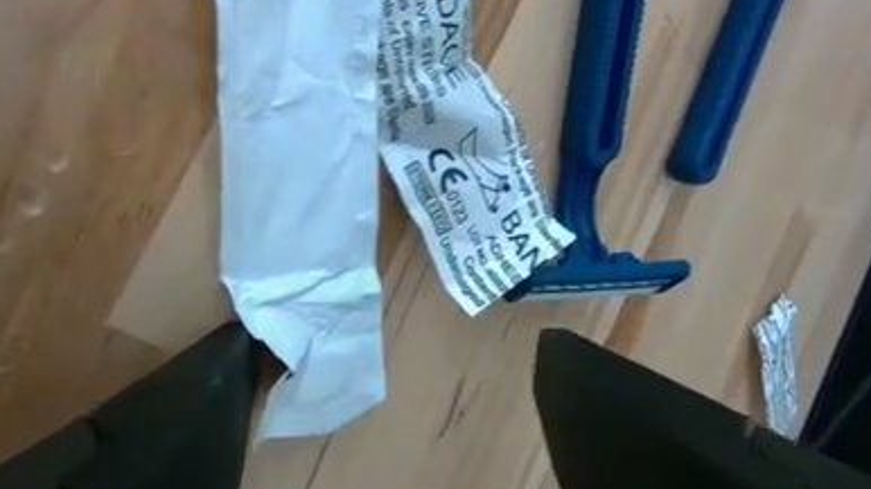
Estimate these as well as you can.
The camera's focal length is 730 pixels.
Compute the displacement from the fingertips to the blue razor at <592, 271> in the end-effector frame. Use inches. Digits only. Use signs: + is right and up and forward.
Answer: (+1.5, +0.2, +1.0)
